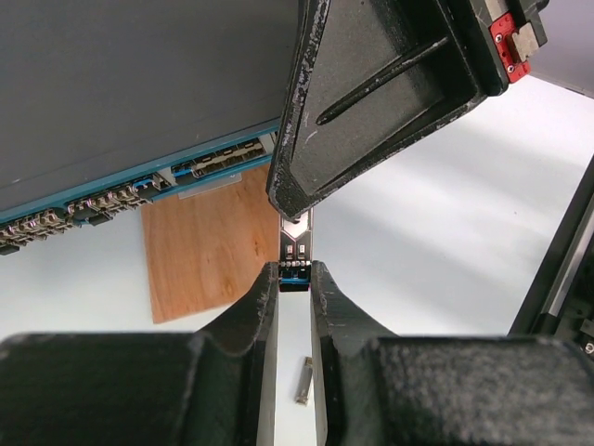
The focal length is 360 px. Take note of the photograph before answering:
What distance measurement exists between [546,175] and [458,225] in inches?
5.77

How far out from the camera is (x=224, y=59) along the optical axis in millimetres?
230

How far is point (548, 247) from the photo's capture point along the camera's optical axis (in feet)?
1.555

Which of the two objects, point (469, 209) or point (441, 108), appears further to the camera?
point (469, 209)

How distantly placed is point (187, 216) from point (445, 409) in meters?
0.536

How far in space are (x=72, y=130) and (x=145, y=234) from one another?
1.069ft

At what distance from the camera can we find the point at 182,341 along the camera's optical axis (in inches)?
1.33

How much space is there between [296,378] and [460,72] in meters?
0.420

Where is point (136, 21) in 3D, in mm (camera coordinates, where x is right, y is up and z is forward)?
(-113, 142, 249)

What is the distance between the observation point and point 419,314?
1.529 feet

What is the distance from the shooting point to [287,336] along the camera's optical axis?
0.473m

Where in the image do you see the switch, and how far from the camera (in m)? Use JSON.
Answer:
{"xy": [139, 93], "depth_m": 0.231}

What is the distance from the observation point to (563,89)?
538mm

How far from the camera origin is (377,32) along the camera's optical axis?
0.405 feet

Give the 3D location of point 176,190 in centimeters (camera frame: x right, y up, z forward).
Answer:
(-8.6, 2.4, 25.2)

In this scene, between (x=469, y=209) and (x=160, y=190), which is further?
(x=469, y=209)

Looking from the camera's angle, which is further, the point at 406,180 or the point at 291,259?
the point at 406,180

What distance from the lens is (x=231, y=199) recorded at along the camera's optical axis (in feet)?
1.751
